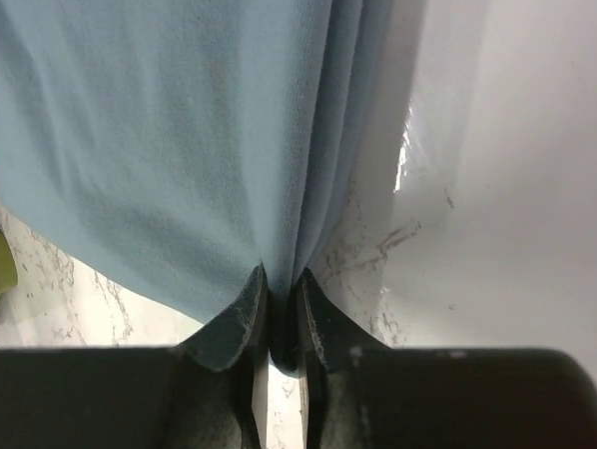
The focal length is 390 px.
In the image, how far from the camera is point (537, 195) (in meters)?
0.107

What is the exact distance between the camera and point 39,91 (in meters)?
0.232

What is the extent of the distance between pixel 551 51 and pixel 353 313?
106 mm

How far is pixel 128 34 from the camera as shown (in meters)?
0.174

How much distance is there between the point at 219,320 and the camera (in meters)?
0.094

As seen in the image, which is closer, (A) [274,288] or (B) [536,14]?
(B) [536,14]

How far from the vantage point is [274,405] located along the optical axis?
20.8 centimetres

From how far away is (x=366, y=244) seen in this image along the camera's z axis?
14.3 centimetres

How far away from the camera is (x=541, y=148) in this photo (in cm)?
10.3

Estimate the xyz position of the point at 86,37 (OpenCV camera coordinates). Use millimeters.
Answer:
(-108, -95, 193)

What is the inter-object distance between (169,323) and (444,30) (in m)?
0.219

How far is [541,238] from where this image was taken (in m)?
0.110

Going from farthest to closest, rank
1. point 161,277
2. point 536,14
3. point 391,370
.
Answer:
point 161,277 → point 536,14 → point 391,370

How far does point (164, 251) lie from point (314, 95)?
4.70 inches

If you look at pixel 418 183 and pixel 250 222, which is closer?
pixel 418 183

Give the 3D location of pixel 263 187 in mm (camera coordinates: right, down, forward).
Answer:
(-13, -13, 140)

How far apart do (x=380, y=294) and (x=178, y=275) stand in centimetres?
10.5

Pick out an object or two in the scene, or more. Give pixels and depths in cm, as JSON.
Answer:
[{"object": "blue-grey t-shirt", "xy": [172, 131], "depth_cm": 17.5}]
